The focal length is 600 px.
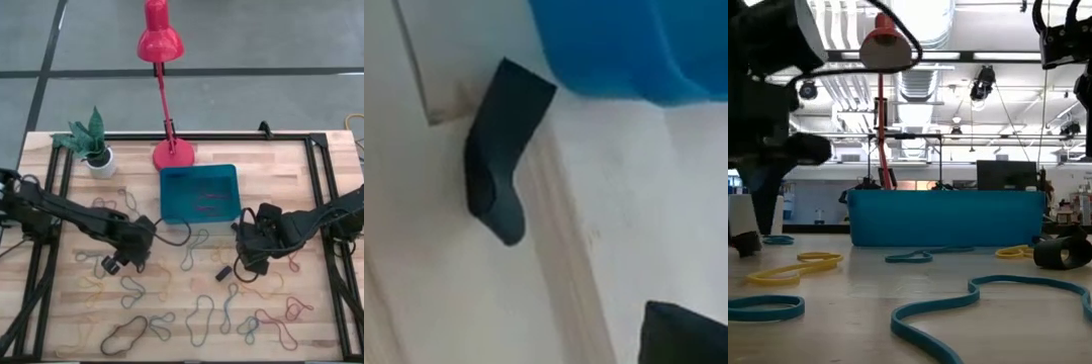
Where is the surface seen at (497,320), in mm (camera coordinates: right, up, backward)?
(-17, -49, -209)

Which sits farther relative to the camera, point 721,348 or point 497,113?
point 497,113

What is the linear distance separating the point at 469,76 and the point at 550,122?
0.110 ft

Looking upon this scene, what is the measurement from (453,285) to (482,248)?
16 mm

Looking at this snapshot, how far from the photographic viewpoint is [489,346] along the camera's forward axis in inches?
8.19

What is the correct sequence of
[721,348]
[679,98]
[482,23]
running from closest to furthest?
[721,348] < [679,98] < [482,23]

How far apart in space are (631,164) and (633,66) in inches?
2.74

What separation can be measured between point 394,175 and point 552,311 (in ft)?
0.250

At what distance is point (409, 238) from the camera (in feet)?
0.639

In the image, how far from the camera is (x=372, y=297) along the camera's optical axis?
189 millimetres

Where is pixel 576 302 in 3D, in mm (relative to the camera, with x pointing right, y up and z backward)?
(10, -44, -224)

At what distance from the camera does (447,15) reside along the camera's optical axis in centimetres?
20.1

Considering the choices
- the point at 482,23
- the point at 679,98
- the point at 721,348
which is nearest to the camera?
the point at 721,348

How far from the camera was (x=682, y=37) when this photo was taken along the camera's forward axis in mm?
241

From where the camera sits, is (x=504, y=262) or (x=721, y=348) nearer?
(x=721, y=348)

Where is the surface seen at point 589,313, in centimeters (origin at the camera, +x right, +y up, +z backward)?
(1.5, -4.9, -22.6)

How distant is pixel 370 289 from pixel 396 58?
0.077 m

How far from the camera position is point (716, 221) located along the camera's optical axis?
0.251m

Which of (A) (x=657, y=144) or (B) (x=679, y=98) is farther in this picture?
(A) (x=657, y=144)

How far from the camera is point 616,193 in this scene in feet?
0.758

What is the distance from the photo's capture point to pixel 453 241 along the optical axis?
0.202 metres

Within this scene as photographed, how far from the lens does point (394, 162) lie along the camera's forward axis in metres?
0.193

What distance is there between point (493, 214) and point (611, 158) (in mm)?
64
